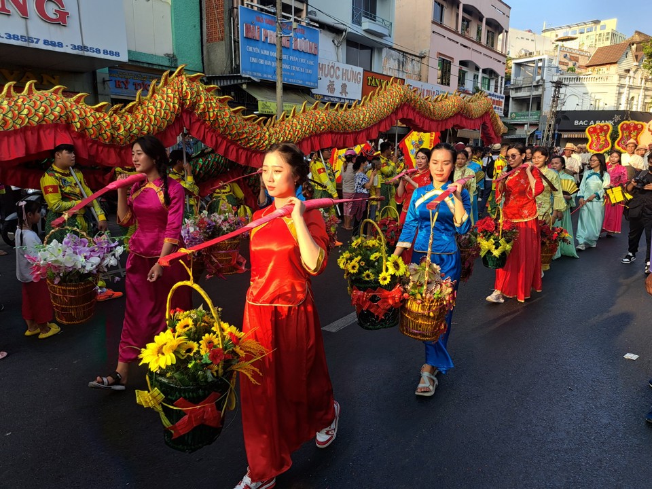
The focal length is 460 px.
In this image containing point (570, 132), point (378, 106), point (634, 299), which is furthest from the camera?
point (570, 132)

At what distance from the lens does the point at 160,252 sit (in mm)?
3363

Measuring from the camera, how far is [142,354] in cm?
203

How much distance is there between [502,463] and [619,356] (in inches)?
87.2

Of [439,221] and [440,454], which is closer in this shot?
[440,454]

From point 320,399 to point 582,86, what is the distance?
44299 millimetres

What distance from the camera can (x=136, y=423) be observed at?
123 inches

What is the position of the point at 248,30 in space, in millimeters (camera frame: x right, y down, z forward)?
(-2425, -6741, 14539)

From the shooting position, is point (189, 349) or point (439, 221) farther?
point (439, 221)

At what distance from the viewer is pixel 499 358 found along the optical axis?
415 cm

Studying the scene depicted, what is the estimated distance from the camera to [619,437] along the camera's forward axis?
119 inches

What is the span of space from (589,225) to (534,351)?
5.67 m

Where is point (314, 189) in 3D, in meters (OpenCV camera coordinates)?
(-0.22, -1.07, 8.95)

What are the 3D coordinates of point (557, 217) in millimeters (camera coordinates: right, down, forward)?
(3401, -393, 6777)

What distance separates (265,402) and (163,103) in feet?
11.5

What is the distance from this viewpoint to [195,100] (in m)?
4.95

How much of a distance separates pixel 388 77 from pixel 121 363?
20.3m

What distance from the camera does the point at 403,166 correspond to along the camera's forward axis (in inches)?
423

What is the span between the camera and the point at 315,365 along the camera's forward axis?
259cm

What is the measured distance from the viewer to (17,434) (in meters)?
3.02

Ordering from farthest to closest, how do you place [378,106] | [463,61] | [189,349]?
[463,61] → [378,106] → [189,349]

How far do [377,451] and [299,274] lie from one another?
1.31m

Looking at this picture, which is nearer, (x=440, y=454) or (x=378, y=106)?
(x=440, y=454)
